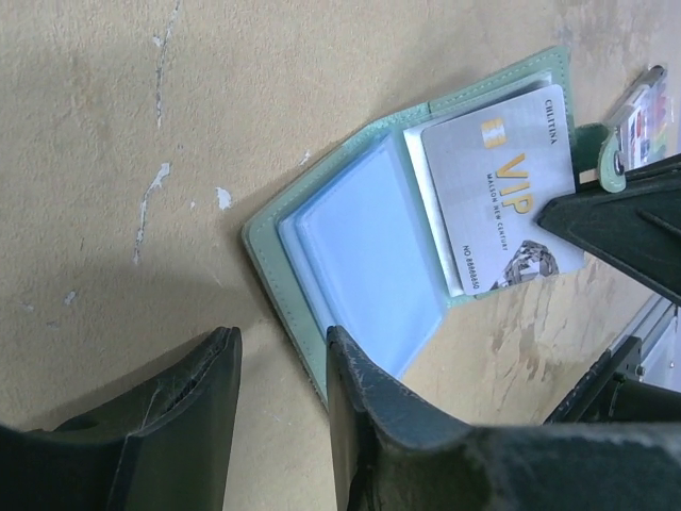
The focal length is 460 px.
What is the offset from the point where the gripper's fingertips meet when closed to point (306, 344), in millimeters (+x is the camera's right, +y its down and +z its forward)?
(7, 6, 21)

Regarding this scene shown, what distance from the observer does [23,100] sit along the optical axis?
0.334 ft

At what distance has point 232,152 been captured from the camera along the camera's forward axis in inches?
5.65

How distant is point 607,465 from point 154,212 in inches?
4.81

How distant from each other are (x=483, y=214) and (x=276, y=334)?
0.341 feet

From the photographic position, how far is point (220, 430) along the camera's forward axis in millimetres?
115

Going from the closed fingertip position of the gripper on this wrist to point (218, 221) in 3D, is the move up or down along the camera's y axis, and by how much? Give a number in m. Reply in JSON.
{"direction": "up", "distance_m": 0.037}

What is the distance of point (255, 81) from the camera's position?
147 millimetres

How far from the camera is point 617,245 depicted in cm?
20.0

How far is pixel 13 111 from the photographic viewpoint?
3.95 inches

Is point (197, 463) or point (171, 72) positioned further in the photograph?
point (171, 72)

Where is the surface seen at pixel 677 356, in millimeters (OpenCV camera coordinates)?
(476, 143, 679)

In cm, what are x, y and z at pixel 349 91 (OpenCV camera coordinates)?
(0.3, -6.3, 17.7)

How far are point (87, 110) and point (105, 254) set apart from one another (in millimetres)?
38

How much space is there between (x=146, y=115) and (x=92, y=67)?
0.02m

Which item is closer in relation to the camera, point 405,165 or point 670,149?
point 405,165

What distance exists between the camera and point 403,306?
7.83 inches

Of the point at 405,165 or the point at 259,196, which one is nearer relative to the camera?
the point at 259,196

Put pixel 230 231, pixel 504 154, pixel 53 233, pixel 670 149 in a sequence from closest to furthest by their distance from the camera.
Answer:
pixel 53 233
pixel 230 231
pixel 504 154
pixel 670 149

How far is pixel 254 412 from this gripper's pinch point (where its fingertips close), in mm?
36

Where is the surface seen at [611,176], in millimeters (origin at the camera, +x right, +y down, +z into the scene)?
(105, -31, 186)

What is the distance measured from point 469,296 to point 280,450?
0.11m

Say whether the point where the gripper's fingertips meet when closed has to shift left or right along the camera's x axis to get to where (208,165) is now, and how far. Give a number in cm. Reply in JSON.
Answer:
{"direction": "left", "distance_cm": 2.2}

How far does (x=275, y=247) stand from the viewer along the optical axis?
0.495 feet

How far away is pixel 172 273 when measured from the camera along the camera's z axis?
13.4 cm

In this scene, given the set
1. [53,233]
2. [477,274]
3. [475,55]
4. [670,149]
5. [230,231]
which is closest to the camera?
[53,233]

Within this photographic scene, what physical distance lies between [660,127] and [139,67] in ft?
1.59
